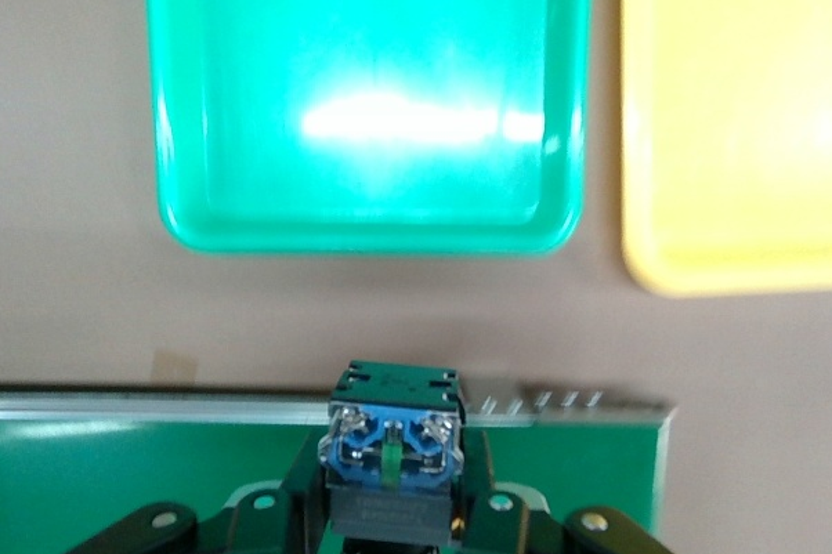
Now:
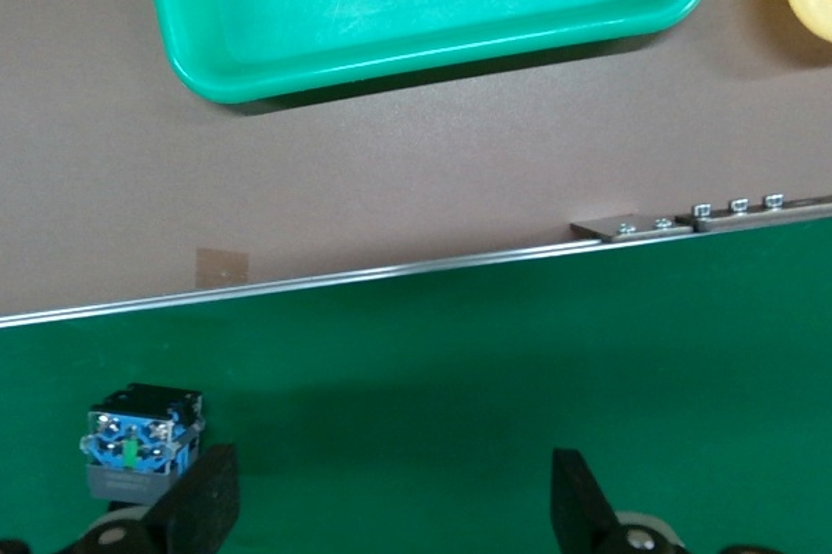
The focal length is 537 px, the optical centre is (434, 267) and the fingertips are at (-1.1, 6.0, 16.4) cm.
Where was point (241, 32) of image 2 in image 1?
[221, 190]
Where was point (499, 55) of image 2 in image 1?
[429, 250]
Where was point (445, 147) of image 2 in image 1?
[369, 306]
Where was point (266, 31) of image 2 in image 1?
[241, 193]
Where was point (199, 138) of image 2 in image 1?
[172, 268]
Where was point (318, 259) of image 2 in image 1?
[255, 372]
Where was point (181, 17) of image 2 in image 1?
[175, 181]
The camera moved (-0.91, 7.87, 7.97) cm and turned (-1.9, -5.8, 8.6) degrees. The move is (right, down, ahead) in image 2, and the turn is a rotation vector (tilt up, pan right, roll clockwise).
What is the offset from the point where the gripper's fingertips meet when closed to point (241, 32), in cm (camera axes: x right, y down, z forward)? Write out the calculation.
Match in image 1: (221, 190)
Lens distortion: small
With the camera's turn undone = (221, 190) rotated by (1.9, 5.8, -8.6) degrees = (271, 203)
Disparity in y = 203 - 32 = 171 px
Pixels from centre = 203 - 267 = -64 px
Depth = (focal length · move down - pixels from centre · move ahead) / disparity = (537 · 7.87 - (-64) · 7.97) / 171 = (4226.19 - (-510.08)) / 171 = 4736.27 / 171 = 27.7 cm
Right of the camera ≈ -10.1 cm
Down from the camera ≈ -12.3 cm
Offset = (right, down, depth) - fingertips = (-10.1, -12.3, 27.7) - (-1.1, 6.0, 16.4) = (-9.0, -18.3, 11.3) cm
Between the fingers? no
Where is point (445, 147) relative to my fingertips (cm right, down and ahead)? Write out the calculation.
Match in image 1: (369, 306)
Lens distortion: small
With the camera's turn undone = (369, 306) rotated by (1.9, 5.8, -8.6) degrees = (429, 293)
Disparity in y = 293 - 147 = 146 px
Pixels from centre = 293 - 267 = 26 px
Depth = (focal length · move down - pixels from centre · move ahead) / disparity = (537 · 7.87 - 26 · 7.97) / 146 = (4226.19 - 207.22) / 146 = 4018.97 / 146 = 27.5 cm
Right of the camera = (x - centre x) · depth / focal length = (445 - 434) · 27.5 / 537 = 0.6 cm
Down from the camera = (y - centre y) · depth / focal length = (147 - 267) · 27.5 / 537 = -6.1 cm
Offset = (right, down, depth) - fingertips = (0.6, -6.1, 27.5) - (-1.1, 6.0, 16.4) = (1.7, -12.1, 11.1) cm
Between the fingers? no
